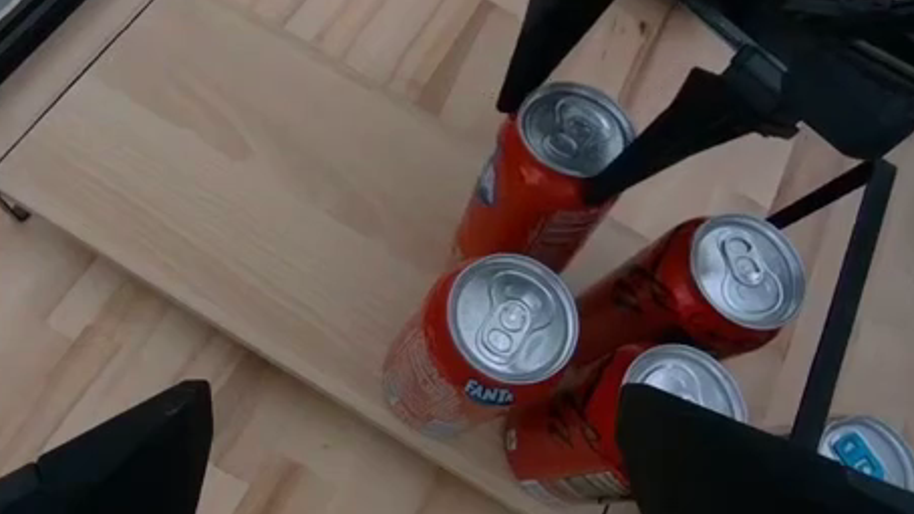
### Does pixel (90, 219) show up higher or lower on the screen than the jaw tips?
higher

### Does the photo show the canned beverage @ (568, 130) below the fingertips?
no

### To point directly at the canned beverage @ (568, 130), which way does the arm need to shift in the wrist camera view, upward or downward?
up

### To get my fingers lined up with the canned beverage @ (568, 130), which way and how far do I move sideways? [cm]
right: 8.3

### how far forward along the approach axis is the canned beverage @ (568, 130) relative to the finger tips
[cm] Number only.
20.8

